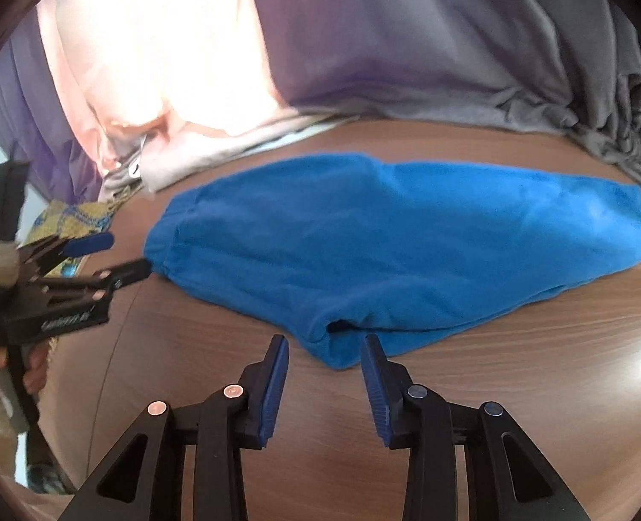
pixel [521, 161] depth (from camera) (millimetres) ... 253
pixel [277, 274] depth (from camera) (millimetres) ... 205
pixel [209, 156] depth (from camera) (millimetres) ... 400
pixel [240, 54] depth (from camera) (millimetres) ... 304
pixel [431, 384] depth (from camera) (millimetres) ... 149
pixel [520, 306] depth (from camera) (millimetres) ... 159
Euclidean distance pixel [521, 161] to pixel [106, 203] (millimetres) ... 831
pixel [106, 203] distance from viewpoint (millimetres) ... 491
